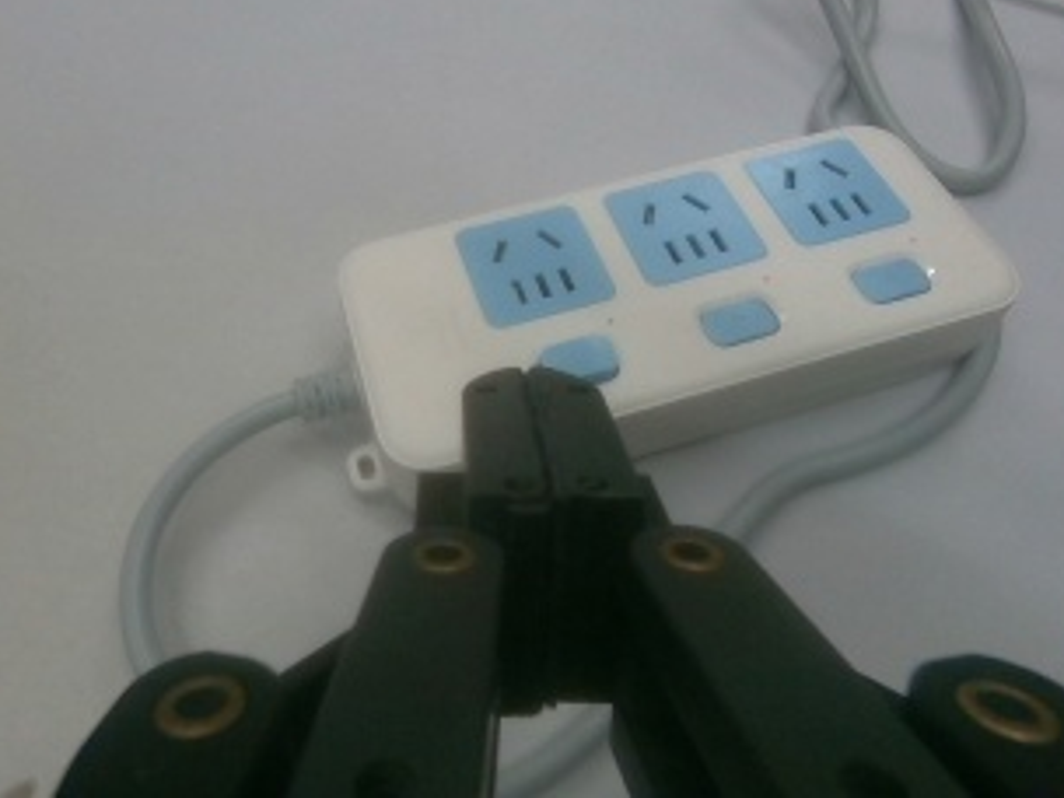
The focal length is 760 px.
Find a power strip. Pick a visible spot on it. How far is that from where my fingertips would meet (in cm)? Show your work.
Where the fingertips would meet: at (517, 422), depth ≈ 11.2 cm
Power strip: at (698, 292), depth ≈ 19.0 cm
Forward = object depth - fingertip depth = 19.0 - 11.2 = 7.8 cm
Right of the fingertips ≈ 5.1 cm
Down from the fingertips ≈ -2.8 cm
Total distance = √(forward² + right² + down²) = √(7.8² + 5.1² + (-2.8)²) = 9.7 cm
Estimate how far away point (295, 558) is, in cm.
19.0
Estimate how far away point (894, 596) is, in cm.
17.8
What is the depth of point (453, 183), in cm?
25.5
